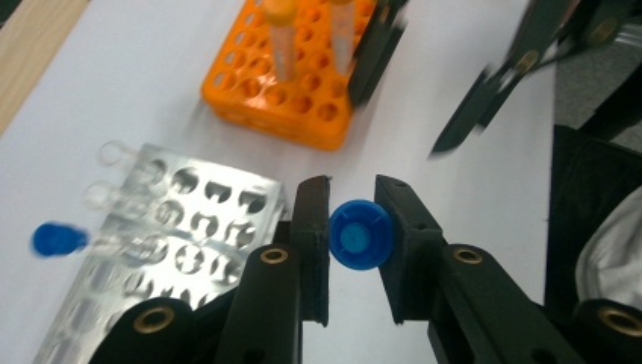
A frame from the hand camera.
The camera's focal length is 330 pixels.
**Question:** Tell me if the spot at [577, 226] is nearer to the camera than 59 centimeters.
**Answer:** Yes

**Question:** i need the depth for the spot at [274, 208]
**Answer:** 22 centimeters

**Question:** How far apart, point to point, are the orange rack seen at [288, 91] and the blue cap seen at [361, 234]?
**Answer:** 20 centimeters

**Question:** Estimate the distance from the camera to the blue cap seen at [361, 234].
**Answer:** 9 centimeters

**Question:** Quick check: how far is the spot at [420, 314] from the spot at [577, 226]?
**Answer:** 43 centimeters

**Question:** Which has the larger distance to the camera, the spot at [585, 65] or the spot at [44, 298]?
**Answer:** The spot at [585, 65]

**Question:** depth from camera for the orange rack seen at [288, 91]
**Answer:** 27 centimeters

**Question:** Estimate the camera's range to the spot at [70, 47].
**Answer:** 34 centimeters

